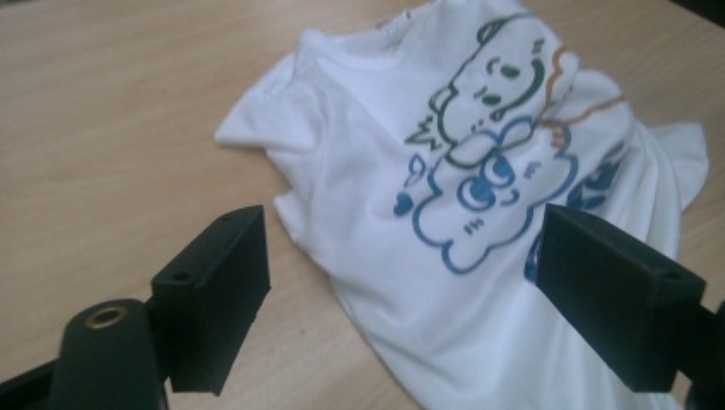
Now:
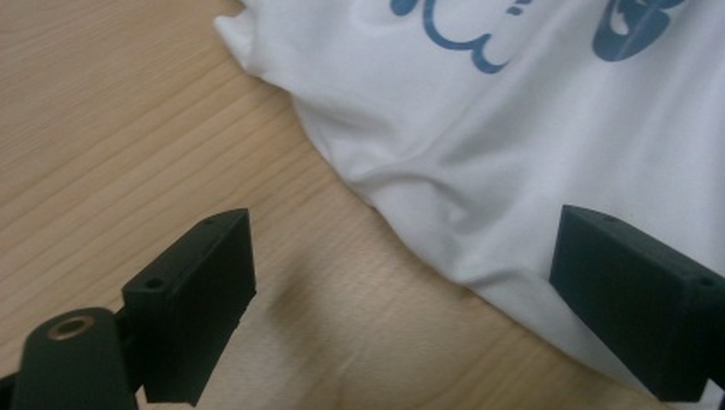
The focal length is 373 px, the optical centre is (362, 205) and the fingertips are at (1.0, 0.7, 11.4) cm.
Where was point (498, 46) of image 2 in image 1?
[457, 252]
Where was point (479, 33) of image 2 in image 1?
[445, 237]
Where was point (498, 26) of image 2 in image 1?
[458, 238]
